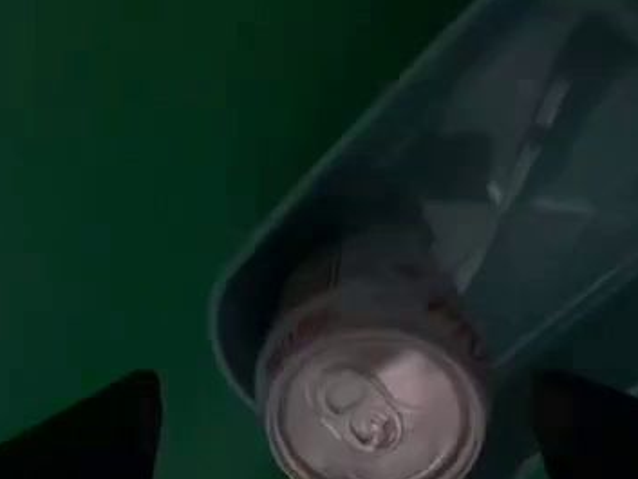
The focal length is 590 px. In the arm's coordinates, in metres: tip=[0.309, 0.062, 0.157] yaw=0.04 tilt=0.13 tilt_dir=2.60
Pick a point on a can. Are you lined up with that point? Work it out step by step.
Can: at (376, 425)
Where the gripper would land: (344, 362)
Gap right in the image ≈ 0.007 m
Gap up in the image ≈ -0.014 m
Image right, in the arm's axes = (cos(yaw), sin(yaw)) = (cos(0.04), sin(0.04)) = (0.999, 0.040)
Image up, in the arm's axes = (-sin(yaw), cos(yaw)) = (-0.040, 0.999)
Move = gap right * image right + gap up * image up = 0.007 * (0.999, 0.040) + (-0.014) * (-0.040, 0.999) = (0.008, -0.014) m
New position = tip + move = (0.309, 0.062) + (0.008, -0.014) = (0.317, 0.048) m
Distance to move = sqrt(0.008^2 + (-0.014)^2) = 0.016 m
Lined up (within 0.02 m)? 0.016 < 0.02, so yes
